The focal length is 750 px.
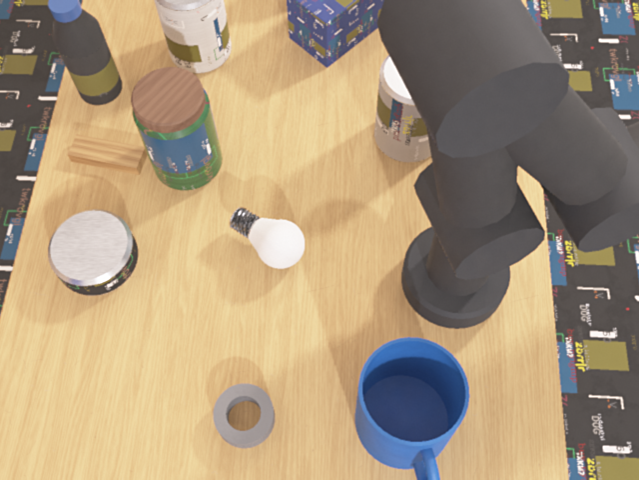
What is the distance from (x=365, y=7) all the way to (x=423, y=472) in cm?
50.6

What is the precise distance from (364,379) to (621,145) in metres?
0.275

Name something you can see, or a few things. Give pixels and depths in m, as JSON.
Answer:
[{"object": "block", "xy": [107, 154], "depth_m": 0.810}, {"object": "jar", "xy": [177, 128], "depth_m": 0.704}, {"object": "bulb", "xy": [270, 237], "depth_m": 0.725}]

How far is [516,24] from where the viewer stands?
0.389 meters

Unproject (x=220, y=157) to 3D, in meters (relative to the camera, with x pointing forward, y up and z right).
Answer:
(0.800, 0.089, -0.107)

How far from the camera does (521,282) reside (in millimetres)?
751

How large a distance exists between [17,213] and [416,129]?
115.8 cm

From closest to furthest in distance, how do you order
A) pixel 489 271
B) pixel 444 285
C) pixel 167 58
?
pixel 489 271, pixel 444 285, pixel 167 58

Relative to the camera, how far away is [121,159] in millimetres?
807

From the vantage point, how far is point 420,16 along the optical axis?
40.3 centimetres

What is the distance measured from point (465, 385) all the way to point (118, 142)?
1.510 feet

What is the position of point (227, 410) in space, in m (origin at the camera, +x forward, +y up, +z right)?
(0.683, -0.156, -0.085)

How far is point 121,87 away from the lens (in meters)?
0.865

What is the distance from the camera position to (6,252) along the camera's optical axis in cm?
158.3

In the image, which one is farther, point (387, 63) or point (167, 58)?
point (167, 58)

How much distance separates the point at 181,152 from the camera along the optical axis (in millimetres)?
734

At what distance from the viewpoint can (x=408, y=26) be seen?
0.409 metres

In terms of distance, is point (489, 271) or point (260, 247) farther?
point (260, 247)
